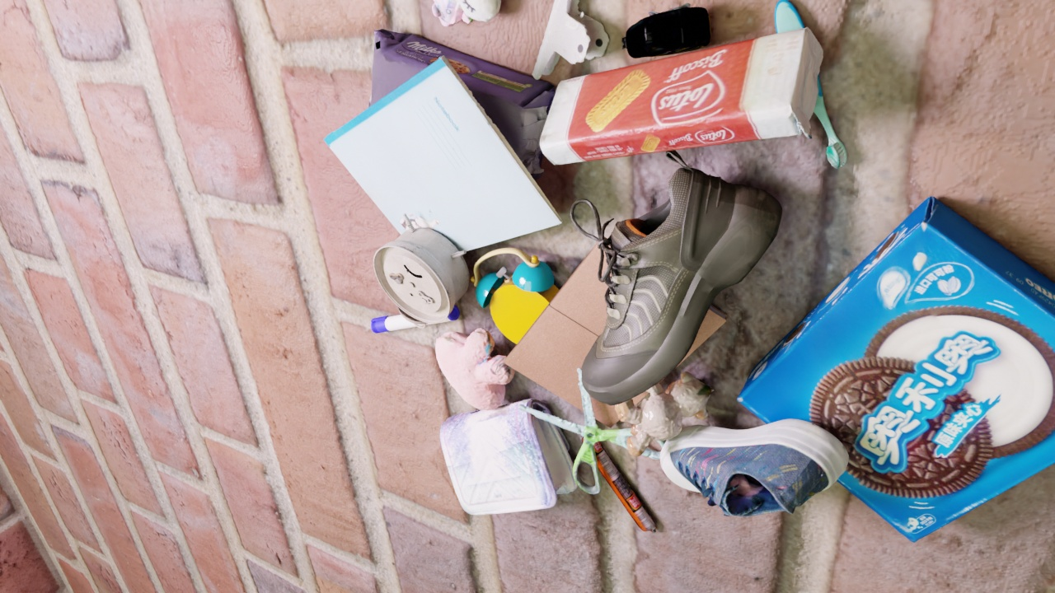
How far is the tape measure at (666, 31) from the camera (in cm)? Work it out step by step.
Edges: (622, 40), (710, 24)
Physical size ≈ 6.9 cm
Size in the image = √((710 − 622)² + (40 − 24)²) = 89 px
Focal length ≈ 760 px
Distance = focal length × physical size ÷ size in the image = 760 × 6.9 ÷ 89 = 58.9 cm
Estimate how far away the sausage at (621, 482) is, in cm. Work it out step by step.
Edges: (593, 447), (653, 532)
Physical size ≈ 12.0 cm
Size in the image = √((653 − 593)² + (532 − 447)²) = 104 px
Distance = focal length × physical size ÷ size in the image = 760 × 12.0 ÷ 104 = 87.7 cm
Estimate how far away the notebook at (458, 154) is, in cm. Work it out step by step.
Edges: (390, 92), (501, 242)
Physical size ≈ 18.8 cm
Size in the image = √((501 − 390)² + (242 − 92)²) = 187 px
Distance = focal length × physical size ÷ size in the image = 760 × 18.8 ÷ 187 = 76.4 cm
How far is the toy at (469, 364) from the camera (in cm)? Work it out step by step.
Edges: (449, 331), (499, 407)
Physical size ≈ 10.6 cm
Size in the image = √((499 − 449)² + (407 − 331)²) = 91 px
Distance = focal length × physical size ÷ size in the image = 760 × 10.6 ÷ 91 = 88.5 cm
